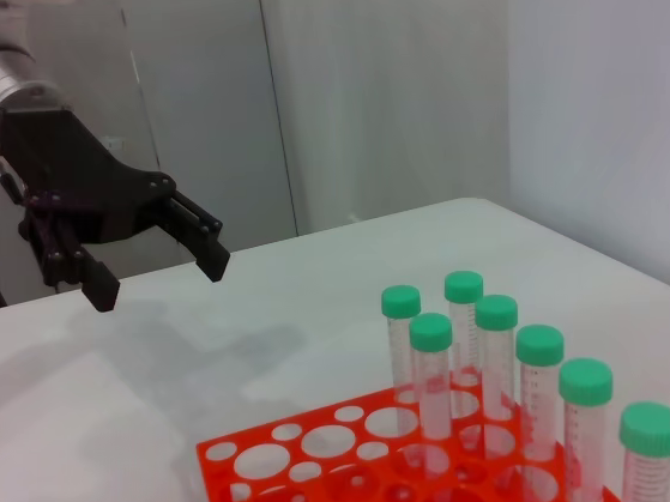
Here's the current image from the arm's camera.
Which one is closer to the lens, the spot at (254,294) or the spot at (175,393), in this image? The spot at (175,393).
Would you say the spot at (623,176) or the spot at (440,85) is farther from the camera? The spot at (440,85).
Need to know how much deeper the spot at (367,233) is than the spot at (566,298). ~184 mm.
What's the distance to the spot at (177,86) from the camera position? ~1530 mm.
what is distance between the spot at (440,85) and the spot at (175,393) ~594 mm.
